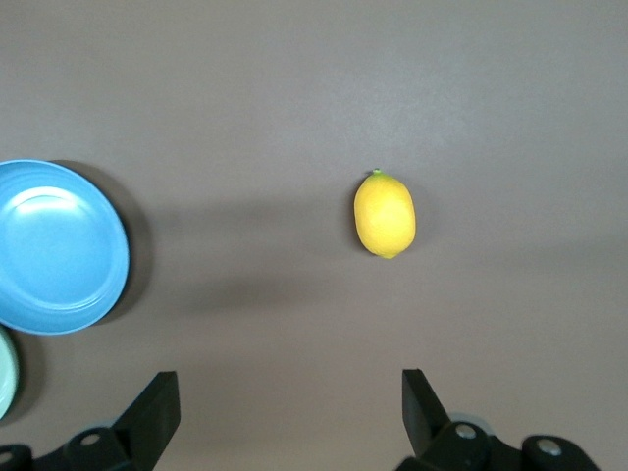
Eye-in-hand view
**From the camera's view, which side of the lemon, right or left, is nearer to the gripper?**
Left.

**If the image were rotated 180 degrees, which side would the blue plate at 64,245 be on, left or right?**
Right.

**Should an alarm that triggers when the lemon is right of the gripper in the camera view stay silent?**
No.

